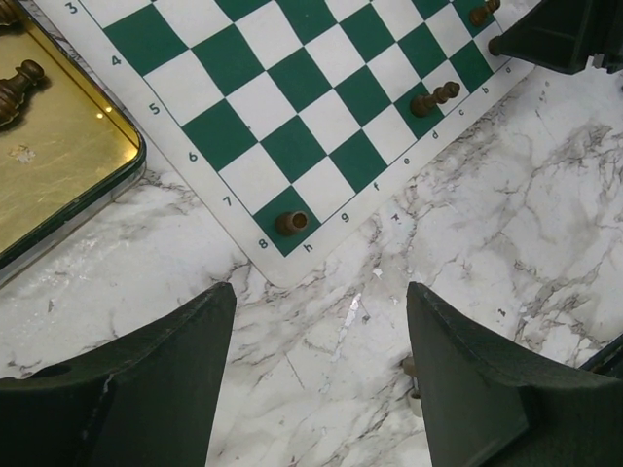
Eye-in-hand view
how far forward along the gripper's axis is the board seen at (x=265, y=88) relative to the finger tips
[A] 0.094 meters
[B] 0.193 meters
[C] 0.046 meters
B
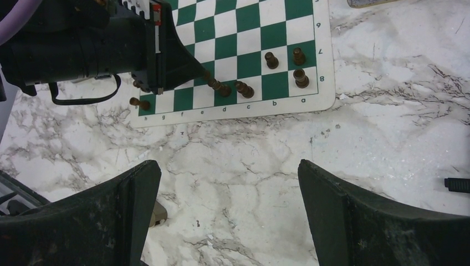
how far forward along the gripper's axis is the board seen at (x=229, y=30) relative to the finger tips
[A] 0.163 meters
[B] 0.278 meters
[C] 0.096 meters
B
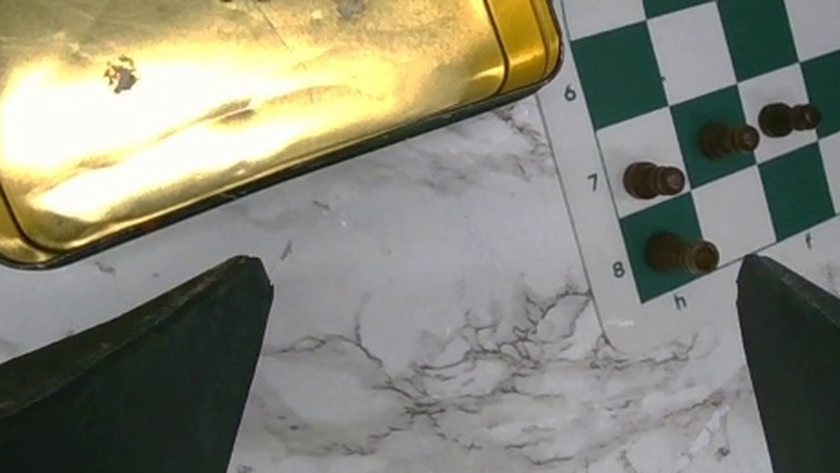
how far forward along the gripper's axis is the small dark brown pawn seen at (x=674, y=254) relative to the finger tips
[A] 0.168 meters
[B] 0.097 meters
B
